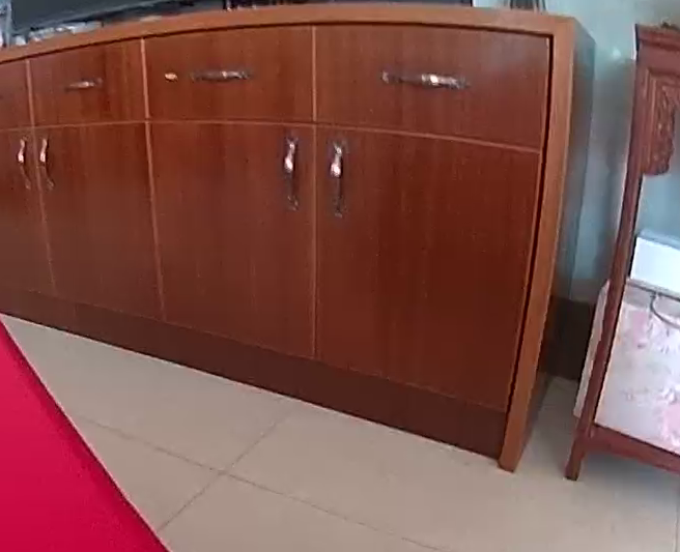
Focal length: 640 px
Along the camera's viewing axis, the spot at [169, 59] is 45.2 inches out.
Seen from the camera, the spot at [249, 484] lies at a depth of 40.2 inches.
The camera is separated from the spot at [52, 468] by 13.4 inches.
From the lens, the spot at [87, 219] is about 54.5 inches away.
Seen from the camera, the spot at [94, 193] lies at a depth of 53.0 inches.
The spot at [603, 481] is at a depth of 41.7 inches.
